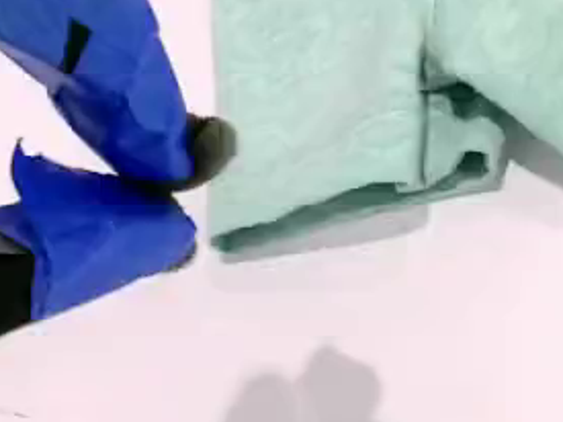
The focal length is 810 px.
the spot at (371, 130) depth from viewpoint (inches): 6.4
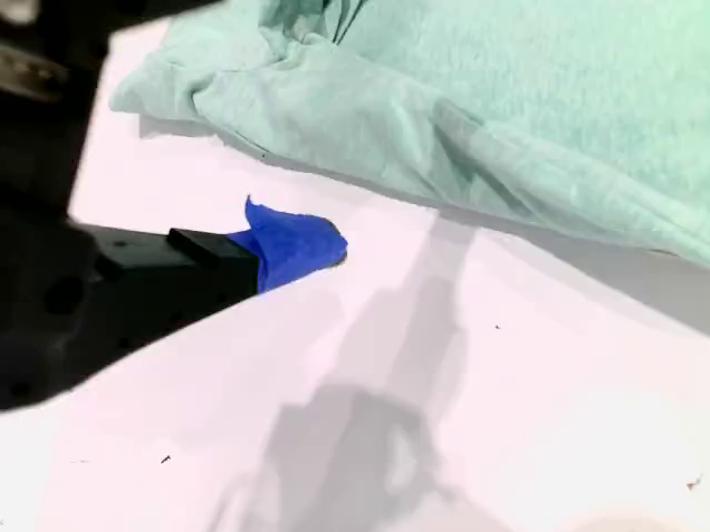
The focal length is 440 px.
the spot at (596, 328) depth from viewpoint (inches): 5.1
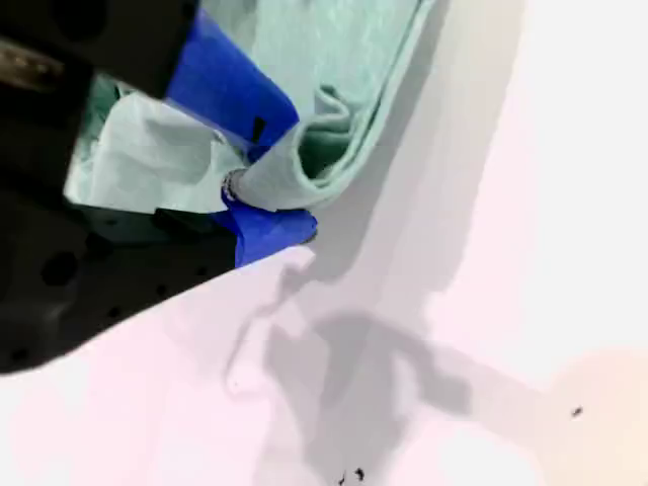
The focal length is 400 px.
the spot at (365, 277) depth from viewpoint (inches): 6.4
